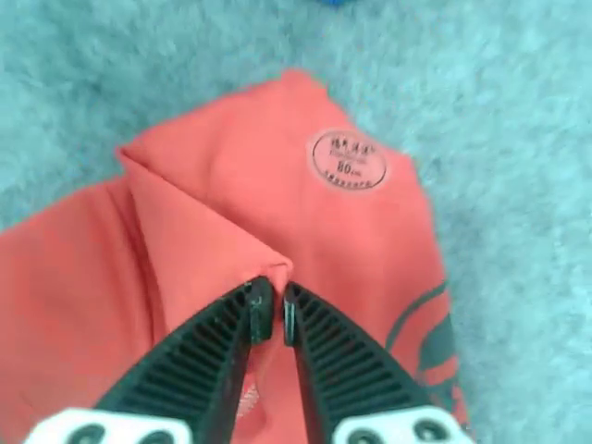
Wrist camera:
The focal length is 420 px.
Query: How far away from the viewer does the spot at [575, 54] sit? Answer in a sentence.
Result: The depth of the spot at [575, 54] is 214 mm.
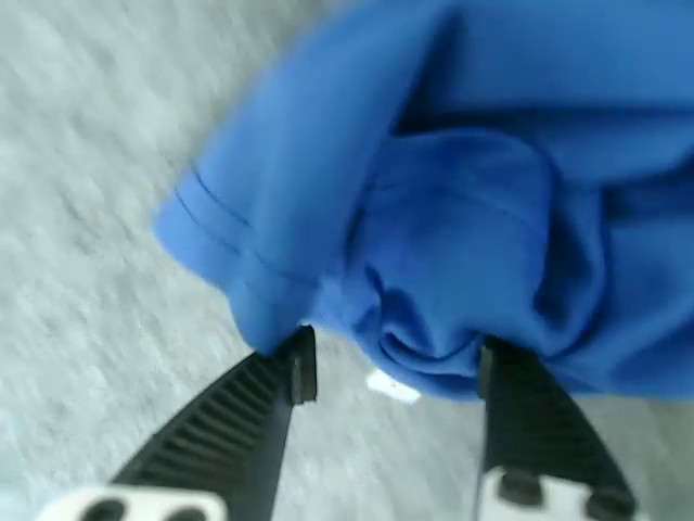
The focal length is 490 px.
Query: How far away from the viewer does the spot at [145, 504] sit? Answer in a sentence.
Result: The depth of the spot at [145, 504] is 73 mm.
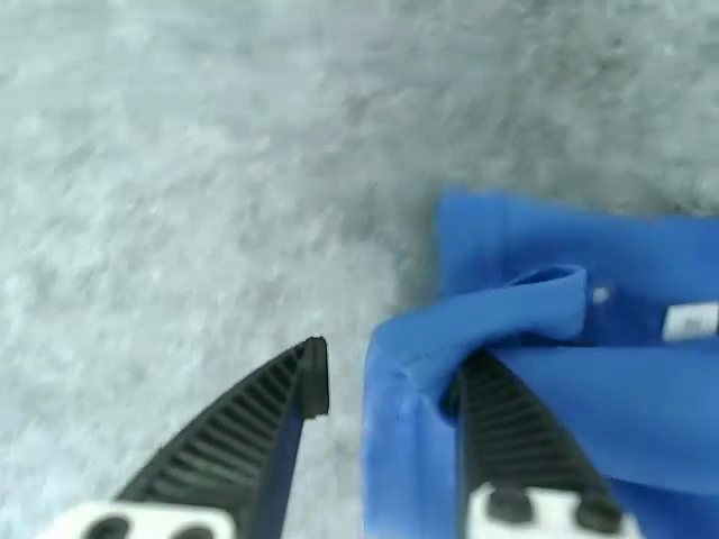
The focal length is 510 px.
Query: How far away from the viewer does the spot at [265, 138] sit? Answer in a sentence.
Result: The depth of the spot at [265, 138] is 135 mm.
